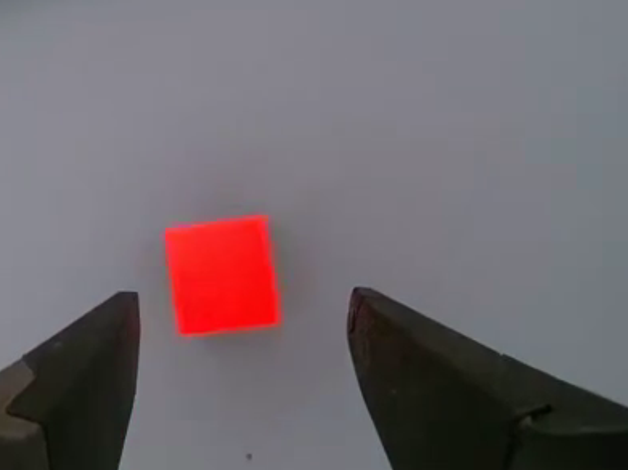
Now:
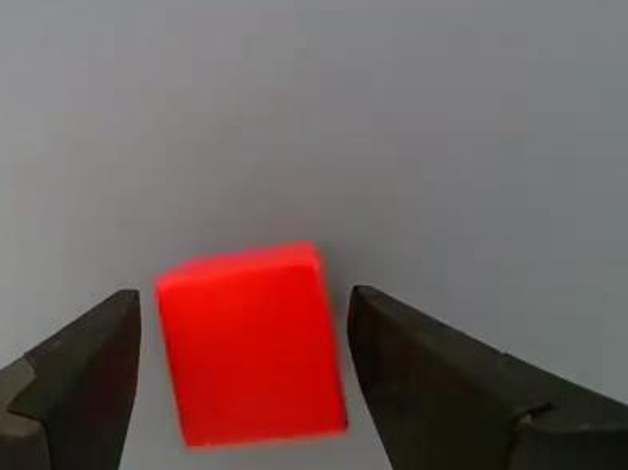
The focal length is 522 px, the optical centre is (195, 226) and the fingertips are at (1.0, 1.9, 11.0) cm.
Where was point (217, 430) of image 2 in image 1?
[202, 324]
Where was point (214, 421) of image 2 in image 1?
[200, 318]
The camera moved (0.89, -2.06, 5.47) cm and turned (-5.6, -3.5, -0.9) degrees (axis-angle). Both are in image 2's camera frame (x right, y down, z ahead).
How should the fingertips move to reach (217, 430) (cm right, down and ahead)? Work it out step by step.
Same point in image 1: (202, 324)
Lens distortion: small
With the camera's turn undone = (202, 324) rotated by (5.6, 3.5, 0.9) degrees = (233, 272)
Disparity in y = 272 - 430 = -158 px
Pixels from centre = 272 - 226 = 46 px
Depth = (focal length * move down - pixels from centre * move ahead) / disparity = (522 * (-2.06) - 46 * 5.47) / (-158) = (-1075.32 - 251.62) / (-158) = -1326.94 / (-158) = 8.4 cm
Right of the camera = (x - centre x) * depth / focal length = (217 - 195) * 8.4 / 522 = 0.4 cm
Down from the camera = (y - centre y) * depth / focal length = (430 - 226) * 8.4 / 522 = 3.3 cm
Offset = (right, down, depth) - fingertips = (0.4, 3.3, 8.4) - (1.0, 1.9, 11.0) = (-0.6, 1.4, -2.6) cm
Between the fingers? maybe
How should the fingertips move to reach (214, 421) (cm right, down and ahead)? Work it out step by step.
Same point in image 1: (200, 318)
Lens distortion: small
With the camera's turn undone = (200, 318) rotated by (5.6, 3.5, 0.9) degrees = (231, 267)
Disparity in y = 267 - 421 = -154 px
Pixels from centre = 267 - 226 = 41 px
Depth = (focal length * move down - pixels from centre * move ahead) / disparity = (522 * (-2.06) - 41 * 5.47) / (-154) = (-1075.32 - 224.27) / (-154) = -1299.59 / (-154) = 8.4 cm
Right of the camera = (x - centre x) * depth / focal length = (214 - 195) * 8.4 / 522 = 0.3 cm
Down from the camera = (y - centre y) * depth / focal length = (421 - 226) * 8.4 / 522 = 3.1 cm
Offset = (right, down, depth) - fingertips = (0.3, 3.1, 8.4) - (1.0, 1.9, 11.0) = (-0.7, 1.2, -2.6) cm
Between the fingers? maybe
